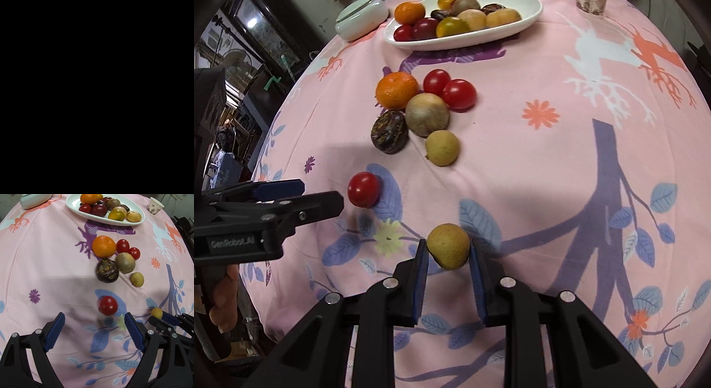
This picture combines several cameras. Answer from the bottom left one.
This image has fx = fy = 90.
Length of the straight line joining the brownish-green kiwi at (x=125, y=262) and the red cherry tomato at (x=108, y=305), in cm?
About 8.0 cm.
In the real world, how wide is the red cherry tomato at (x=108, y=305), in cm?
About 3.3 cm.
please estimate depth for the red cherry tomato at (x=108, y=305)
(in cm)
About 13.8 cm.
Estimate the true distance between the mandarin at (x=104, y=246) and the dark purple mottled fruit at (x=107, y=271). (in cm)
About 4.4 cm.
